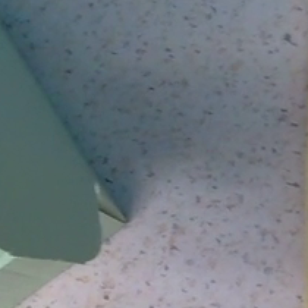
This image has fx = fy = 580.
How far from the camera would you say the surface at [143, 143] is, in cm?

Estimated at 27.3 cm.

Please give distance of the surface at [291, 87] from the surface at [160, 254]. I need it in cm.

I get 9.4 cm.

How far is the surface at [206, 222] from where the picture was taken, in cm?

Around 25.0 cm.

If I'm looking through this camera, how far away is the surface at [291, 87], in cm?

Approximately 25.7 cm.

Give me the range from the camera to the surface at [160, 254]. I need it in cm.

Around 25.3 cm.

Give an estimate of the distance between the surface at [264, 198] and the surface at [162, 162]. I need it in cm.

About 5.1 cm.

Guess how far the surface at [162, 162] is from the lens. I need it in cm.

Looks like 26.6 cm.

